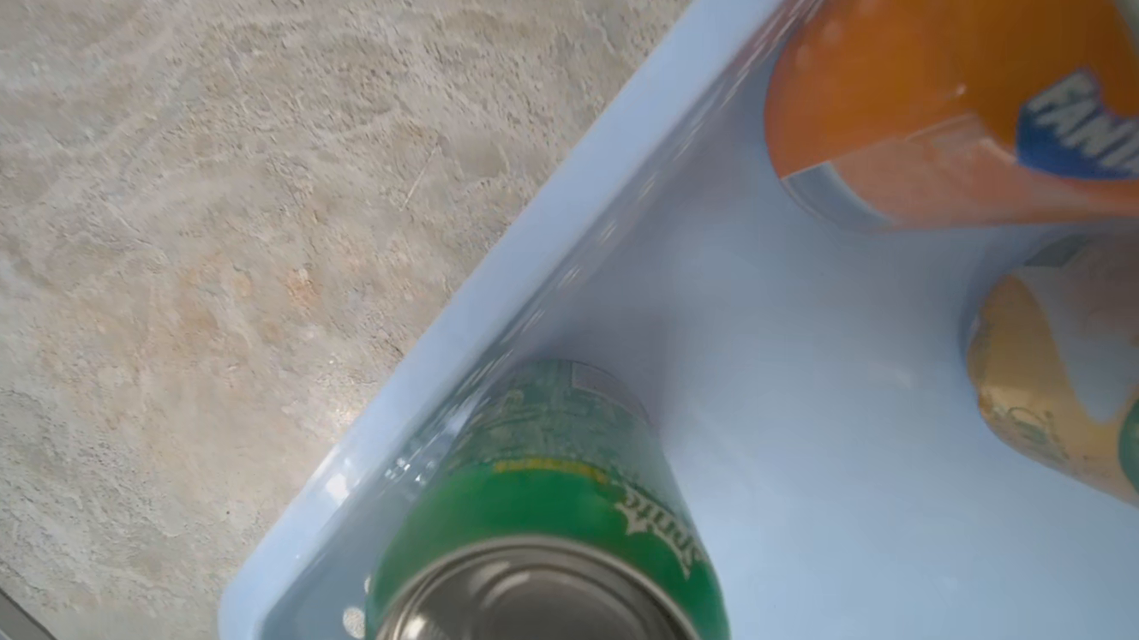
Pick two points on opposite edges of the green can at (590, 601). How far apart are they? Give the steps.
Real size: about 5.7 cm
Edge pixels: (368, 601), (722, 601)
Size in pixels = 722 - 368 = 354 px
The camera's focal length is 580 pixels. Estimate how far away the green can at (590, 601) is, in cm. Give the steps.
Distance = focal length * real size / size in pixels = 580 * 5.7 / 354 = 9.3 cm
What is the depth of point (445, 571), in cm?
8.8
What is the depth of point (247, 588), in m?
0.129
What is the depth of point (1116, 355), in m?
0.122
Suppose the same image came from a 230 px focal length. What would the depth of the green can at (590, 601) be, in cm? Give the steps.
Distance = focal length * real size / size in pixels = 230 * 5.7 / 354 = 3.7 cm
